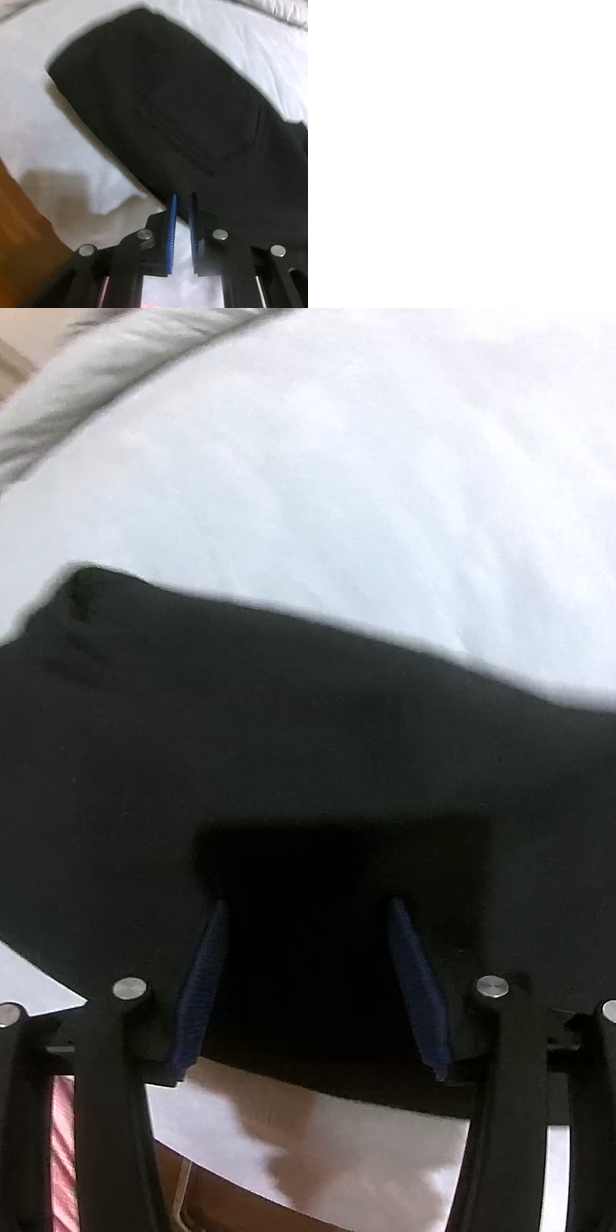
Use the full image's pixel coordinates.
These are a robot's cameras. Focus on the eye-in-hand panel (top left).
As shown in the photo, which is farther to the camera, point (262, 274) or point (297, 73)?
point (297, 73)

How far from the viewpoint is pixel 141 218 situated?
0.190 m

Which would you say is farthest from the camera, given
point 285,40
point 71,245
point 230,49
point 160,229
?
point 285,40

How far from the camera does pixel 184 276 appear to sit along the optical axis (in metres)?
0.172

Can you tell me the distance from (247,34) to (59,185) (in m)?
0.482

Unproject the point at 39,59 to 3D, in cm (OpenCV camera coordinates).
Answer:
(-18.9, -14.8, 23.2)

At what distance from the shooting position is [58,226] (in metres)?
0.177

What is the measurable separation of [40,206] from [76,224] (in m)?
0.050

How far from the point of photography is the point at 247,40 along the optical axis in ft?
1.106

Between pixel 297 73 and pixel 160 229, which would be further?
pixel 297 73

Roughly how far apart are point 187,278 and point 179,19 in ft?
1.407

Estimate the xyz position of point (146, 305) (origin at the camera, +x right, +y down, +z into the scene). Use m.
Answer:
(-0.015, 0.163, 0.156)

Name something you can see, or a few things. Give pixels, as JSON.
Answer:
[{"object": "black pants", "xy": [182, 100]}]

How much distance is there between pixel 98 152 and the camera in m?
0.206

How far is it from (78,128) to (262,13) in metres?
0.668

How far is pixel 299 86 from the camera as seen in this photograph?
32.5cm

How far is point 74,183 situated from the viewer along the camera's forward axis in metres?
0.193

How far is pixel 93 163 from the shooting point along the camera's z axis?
0.202 metres
